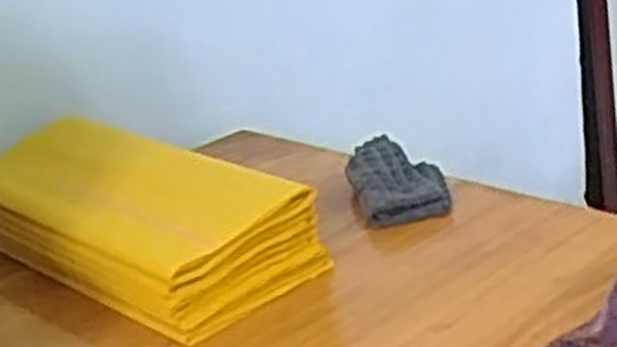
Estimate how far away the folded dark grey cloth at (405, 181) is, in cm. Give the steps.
Edges: (347, 181), (446, 181)
True span ≈ 7.9 cm
Span in the image = 446 - 347 = 99 px
Focal length ≈ 960 px
Depth = focal length · true span / span in the image = 960 · 7.9 / 99 = 76.6 cm
